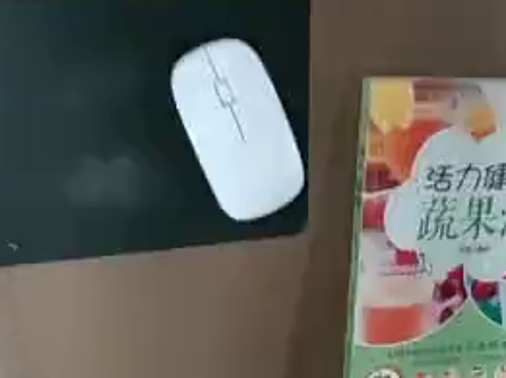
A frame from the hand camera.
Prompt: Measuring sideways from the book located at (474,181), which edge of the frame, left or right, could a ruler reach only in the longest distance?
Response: left

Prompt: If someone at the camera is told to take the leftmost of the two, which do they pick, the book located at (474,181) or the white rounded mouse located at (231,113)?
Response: the white rounded mouse

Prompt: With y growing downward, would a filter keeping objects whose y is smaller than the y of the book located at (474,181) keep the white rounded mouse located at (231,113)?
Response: yes

